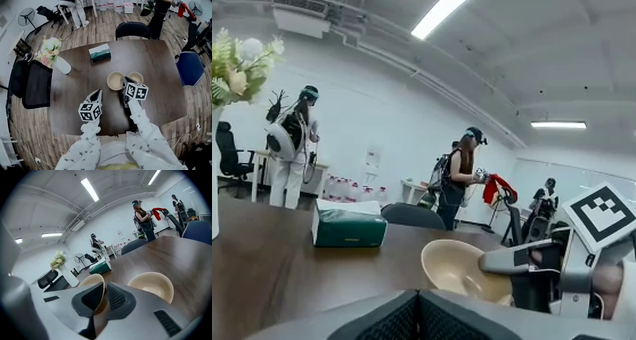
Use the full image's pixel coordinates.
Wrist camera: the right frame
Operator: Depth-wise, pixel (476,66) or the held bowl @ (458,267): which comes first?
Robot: held bowl @ (458,267)
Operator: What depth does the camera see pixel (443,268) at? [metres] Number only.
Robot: 0.212
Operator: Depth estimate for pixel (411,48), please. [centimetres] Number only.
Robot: 308.3
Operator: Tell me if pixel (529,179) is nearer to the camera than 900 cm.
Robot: Yes.
